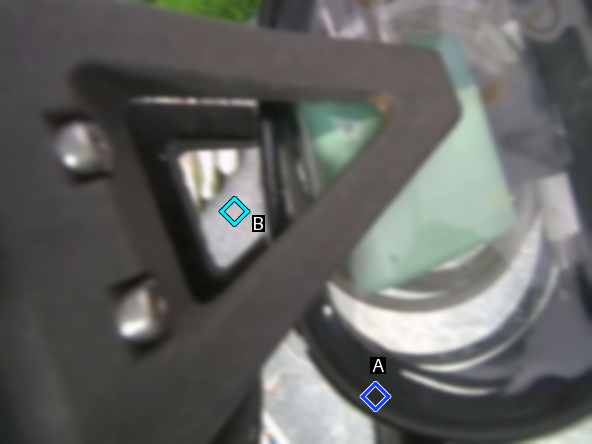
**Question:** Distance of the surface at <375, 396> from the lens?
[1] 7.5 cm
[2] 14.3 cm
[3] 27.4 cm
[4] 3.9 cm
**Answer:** [1]

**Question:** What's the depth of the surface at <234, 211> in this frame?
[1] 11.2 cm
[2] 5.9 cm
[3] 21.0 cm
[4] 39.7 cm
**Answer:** [4]

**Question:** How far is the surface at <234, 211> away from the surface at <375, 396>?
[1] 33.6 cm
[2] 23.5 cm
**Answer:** [1]

